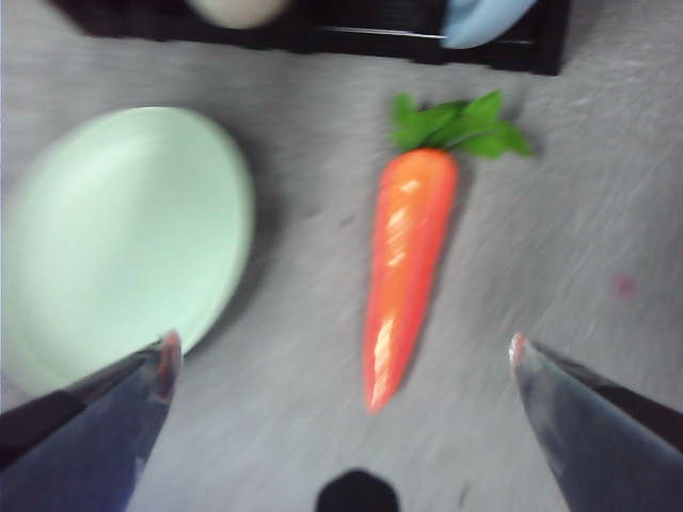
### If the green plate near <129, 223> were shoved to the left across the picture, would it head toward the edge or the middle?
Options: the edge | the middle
the edge

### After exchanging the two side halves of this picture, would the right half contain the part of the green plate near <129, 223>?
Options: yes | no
yes

